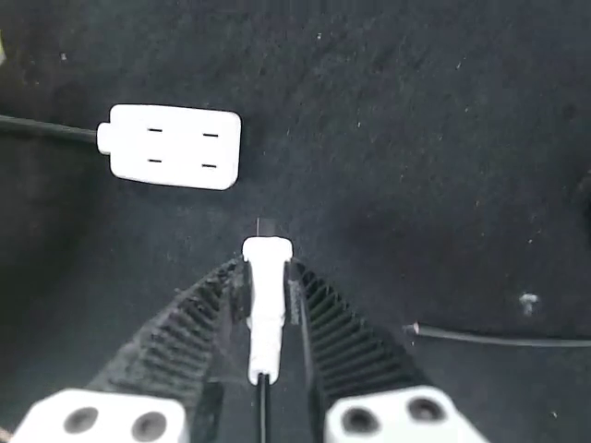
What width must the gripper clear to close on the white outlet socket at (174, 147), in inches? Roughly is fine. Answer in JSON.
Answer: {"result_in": 1}
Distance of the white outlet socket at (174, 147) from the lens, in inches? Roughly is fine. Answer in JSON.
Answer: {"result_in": 6}
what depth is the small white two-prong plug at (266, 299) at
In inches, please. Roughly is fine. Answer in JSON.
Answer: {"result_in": 5}
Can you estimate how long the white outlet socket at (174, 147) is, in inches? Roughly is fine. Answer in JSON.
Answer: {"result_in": 2}
